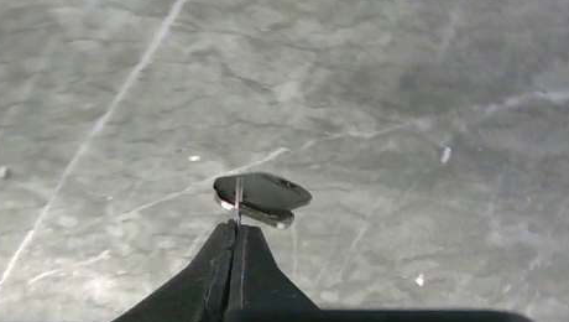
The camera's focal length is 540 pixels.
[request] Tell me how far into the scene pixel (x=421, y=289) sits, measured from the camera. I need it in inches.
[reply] 11.3 inches
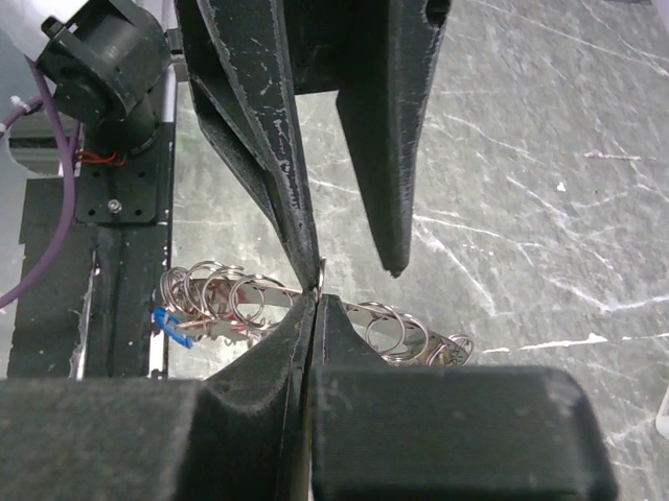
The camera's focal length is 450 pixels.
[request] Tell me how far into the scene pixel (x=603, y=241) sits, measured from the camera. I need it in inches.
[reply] 20.1 inches
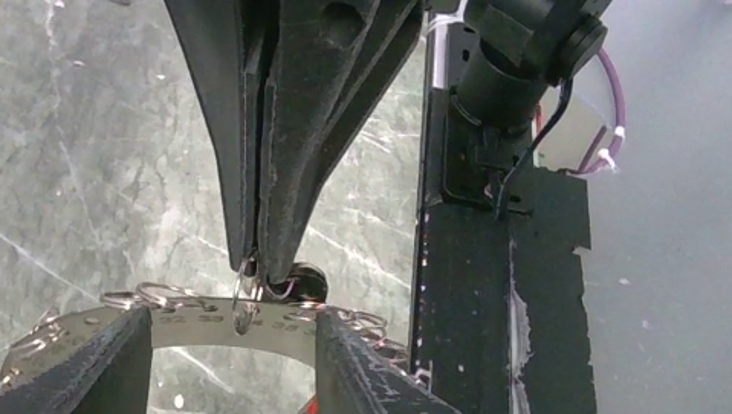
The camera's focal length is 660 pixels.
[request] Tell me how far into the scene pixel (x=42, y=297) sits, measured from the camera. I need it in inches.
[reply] 15.1 inches
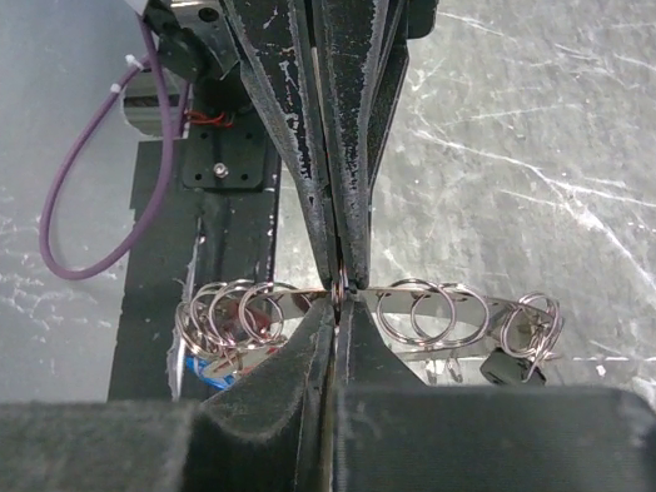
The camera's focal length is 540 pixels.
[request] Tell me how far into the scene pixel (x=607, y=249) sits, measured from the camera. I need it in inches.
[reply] 16.8 inches
